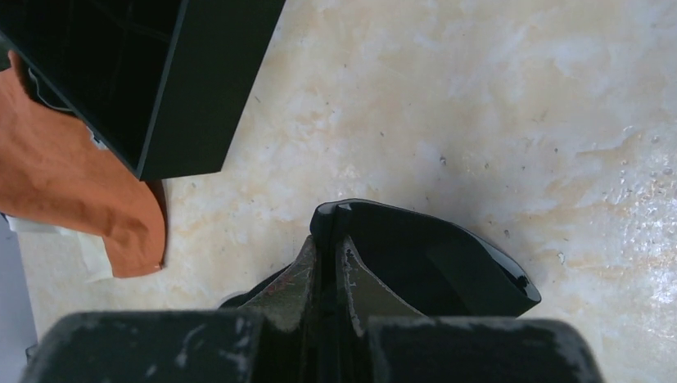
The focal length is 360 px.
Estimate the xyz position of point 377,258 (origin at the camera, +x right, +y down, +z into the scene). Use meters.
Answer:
(0.018, 0.030, 0.161)

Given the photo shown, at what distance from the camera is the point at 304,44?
0.258m

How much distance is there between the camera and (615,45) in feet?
0.552

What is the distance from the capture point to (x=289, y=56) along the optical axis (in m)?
0.266

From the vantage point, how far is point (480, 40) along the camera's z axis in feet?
0.650

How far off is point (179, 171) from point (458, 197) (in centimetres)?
21.2

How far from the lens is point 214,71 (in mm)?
250

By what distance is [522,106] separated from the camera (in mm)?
192

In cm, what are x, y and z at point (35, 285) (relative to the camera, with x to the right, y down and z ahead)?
(-51.3, 15.9, 59.5)

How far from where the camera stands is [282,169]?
0.285m

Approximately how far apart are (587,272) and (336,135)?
172mm

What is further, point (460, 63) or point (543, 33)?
point (460, 63)

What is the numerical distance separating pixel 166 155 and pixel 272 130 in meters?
0.081

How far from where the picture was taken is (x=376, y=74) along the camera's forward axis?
233 mm

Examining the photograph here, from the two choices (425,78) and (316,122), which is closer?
(425,78)

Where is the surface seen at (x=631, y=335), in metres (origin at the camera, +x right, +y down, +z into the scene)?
(0.152, 0.075, 0.180)

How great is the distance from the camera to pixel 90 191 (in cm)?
38.7

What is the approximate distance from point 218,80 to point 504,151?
200 millimetres

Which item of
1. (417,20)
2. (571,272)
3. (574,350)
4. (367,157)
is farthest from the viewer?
(367,157)

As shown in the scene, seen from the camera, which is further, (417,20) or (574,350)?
(417,20)

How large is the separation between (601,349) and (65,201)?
50.3 centimetres

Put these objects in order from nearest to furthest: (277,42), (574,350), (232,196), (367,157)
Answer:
1. (574,350)
2. (367,157)
3. (277,42)
4. (232,196)

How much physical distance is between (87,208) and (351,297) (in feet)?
1.390
